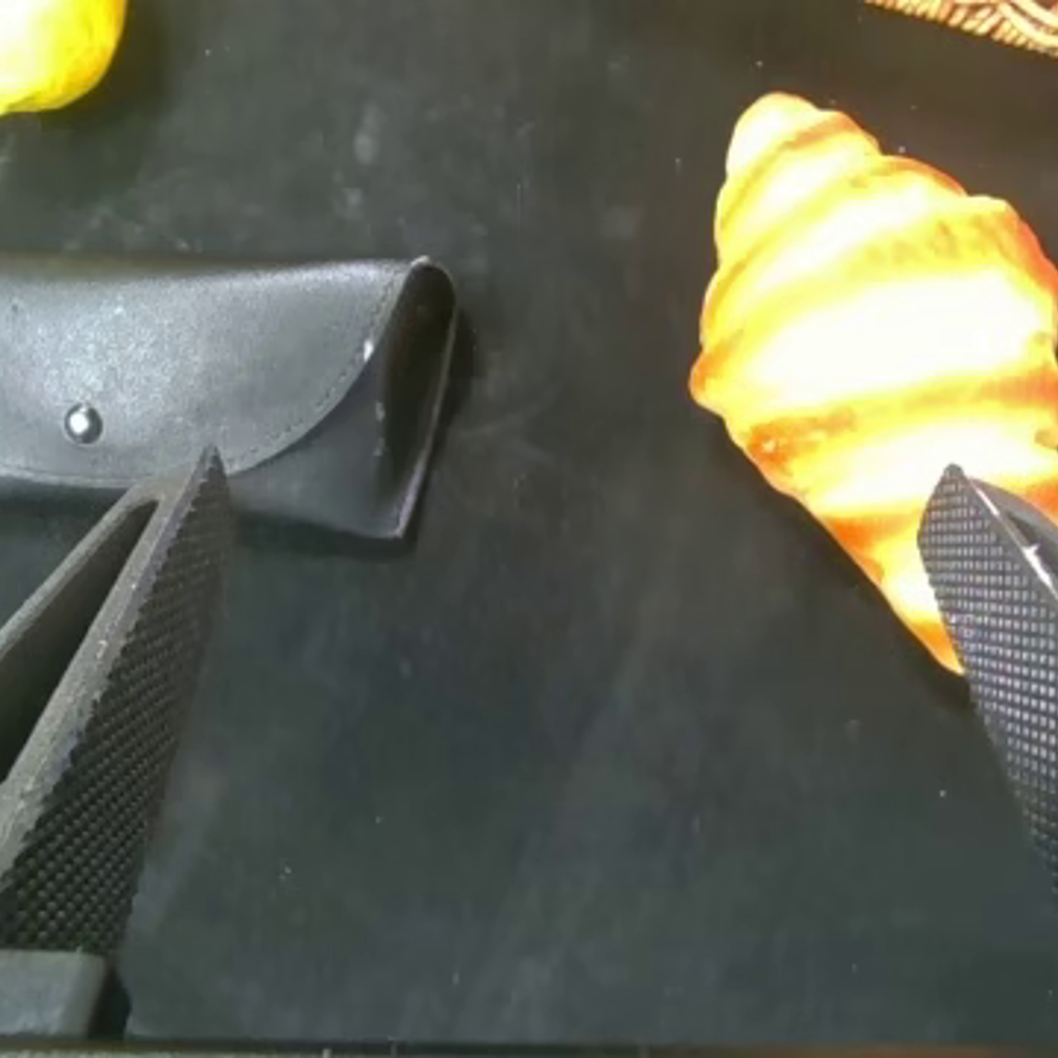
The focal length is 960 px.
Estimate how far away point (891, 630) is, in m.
0.237
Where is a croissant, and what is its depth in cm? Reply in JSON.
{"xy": [880, 318], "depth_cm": 20.2}
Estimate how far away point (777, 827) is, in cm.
23.2
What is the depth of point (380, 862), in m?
0.246
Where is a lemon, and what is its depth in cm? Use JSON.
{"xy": [19, 54], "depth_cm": 26.3}
